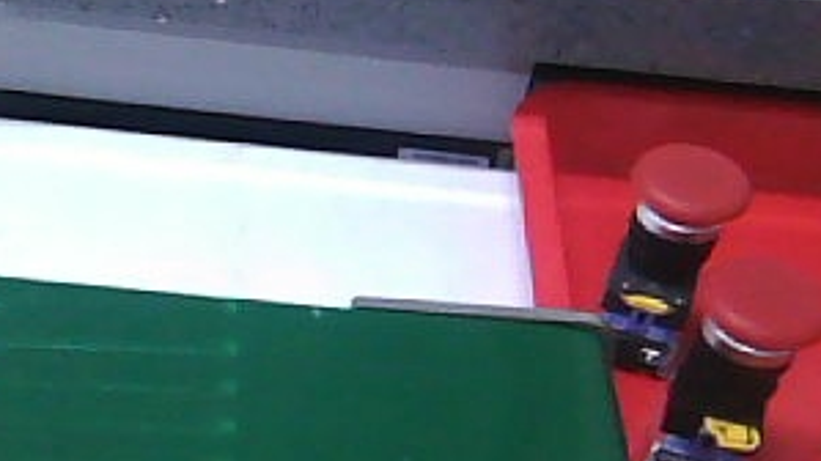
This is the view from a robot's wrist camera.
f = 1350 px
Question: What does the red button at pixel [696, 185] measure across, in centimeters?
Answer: About 3.6 centimeters

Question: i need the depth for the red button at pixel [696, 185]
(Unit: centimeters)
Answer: About 43.5 centimeters

